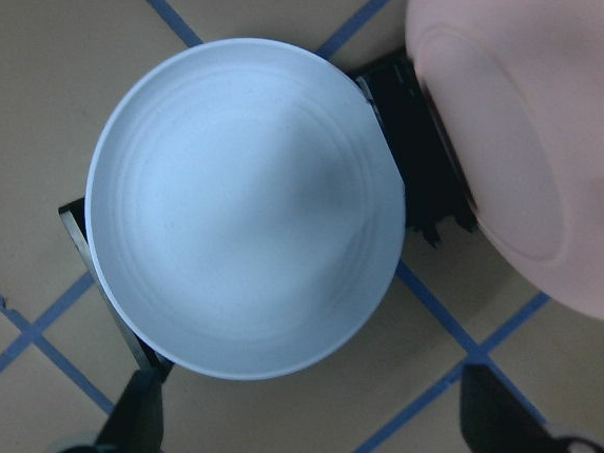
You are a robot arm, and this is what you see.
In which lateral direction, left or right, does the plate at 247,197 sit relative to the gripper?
left
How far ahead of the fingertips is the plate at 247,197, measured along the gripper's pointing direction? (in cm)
approximately 15.7 centimeters
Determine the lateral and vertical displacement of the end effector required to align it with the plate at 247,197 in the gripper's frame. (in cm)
2.8 centimeters to the left / 4.3 centimeters up
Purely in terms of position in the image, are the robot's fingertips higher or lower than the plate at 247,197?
lower
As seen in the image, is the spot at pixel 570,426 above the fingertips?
no
